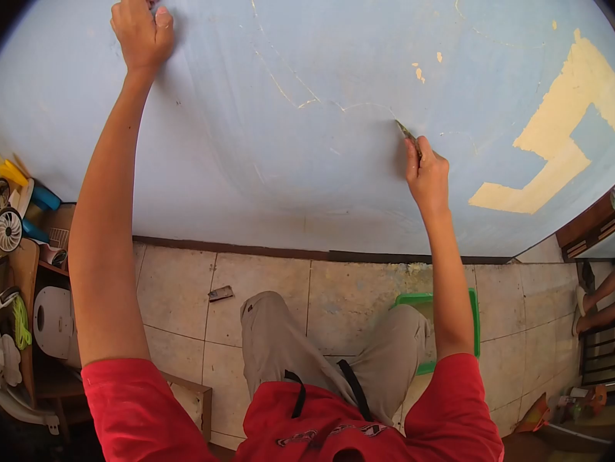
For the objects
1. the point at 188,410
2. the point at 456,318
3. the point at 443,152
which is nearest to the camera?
the point at 456,318

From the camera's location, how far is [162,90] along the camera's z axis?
286 mm

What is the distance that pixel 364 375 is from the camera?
50.9cm

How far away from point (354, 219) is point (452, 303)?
365 millimetres

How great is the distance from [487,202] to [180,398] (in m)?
1.26

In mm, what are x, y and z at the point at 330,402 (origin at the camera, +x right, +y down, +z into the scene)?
(50, 398, 443)

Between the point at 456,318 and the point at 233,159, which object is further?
the point at 233,159

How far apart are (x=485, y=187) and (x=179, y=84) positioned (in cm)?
65.7

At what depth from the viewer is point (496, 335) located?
812 mm

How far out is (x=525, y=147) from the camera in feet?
0.97

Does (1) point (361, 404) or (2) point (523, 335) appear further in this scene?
(2) point (523, 335)

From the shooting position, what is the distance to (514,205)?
1.575 ft

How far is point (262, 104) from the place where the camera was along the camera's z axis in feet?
1.06

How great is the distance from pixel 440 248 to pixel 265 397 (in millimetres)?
502

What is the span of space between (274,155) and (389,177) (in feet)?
0.77

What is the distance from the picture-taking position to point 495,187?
435 mm

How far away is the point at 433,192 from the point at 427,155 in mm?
60

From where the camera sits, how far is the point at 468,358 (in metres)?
0.26

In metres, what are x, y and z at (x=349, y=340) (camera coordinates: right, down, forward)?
(0.157, 0.420, 0.829)

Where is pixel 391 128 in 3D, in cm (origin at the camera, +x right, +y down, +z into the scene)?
(13.6, -16.7, 34.4)

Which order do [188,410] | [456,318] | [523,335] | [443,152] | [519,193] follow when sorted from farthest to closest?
1. [523,335]
2. [188,410]
3. [519,193]
4. [443,152]
5. [456,318]

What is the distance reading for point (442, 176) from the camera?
1.019 feet

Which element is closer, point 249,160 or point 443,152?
point 443,152
